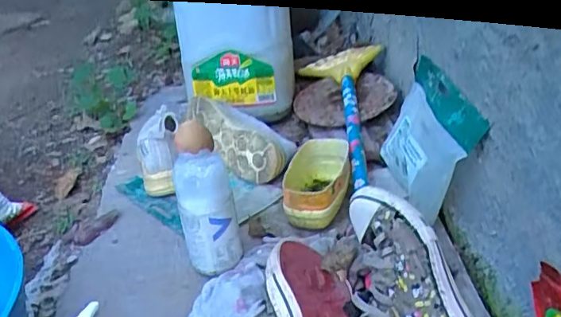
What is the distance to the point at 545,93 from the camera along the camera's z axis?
48.9cm

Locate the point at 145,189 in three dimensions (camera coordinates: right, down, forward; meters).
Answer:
(-0.216, 0.049, 0.884)

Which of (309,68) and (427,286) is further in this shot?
(309,68)

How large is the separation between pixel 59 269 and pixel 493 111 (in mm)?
650

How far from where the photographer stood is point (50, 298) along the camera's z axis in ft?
2.547

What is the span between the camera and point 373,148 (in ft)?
2.920

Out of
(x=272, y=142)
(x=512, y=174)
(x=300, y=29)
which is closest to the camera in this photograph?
(x=512, y=174)

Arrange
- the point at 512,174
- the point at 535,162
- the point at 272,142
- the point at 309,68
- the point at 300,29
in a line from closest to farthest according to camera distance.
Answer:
the point at 535,162 < the point at 512,174 < the point at 272,142 < the point at 309,68 < the point at 300,29

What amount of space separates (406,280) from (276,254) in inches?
6.03

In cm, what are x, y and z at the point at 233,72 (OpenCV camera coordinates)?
(-8.4, -15.3, 98.5)

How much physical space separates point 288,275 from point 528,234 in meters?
0.246

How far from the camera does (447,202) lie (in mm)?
767

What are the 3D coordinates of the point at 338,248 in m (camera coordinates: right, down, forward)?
(0.070, 0.107, 0.665)

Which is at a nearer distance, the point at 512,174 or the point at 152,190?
the point at 512,174

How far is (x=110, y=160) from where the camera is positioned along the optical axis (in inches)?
43.19

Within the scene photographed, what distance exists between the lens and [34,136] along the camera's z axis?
4.056 feet

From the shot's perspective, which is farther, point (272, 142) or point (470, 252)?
point (272, 142)

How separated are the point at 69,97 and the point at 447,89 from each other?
1.004 m

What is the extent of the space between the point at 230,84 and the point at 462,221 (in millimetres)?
474

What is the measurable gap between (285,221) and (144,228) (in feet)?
0.656

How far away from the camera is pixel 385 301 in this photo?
55.4 cm

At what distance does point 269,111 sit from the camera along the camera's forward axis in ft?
3.391

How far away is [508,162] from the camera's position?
1.919 feet
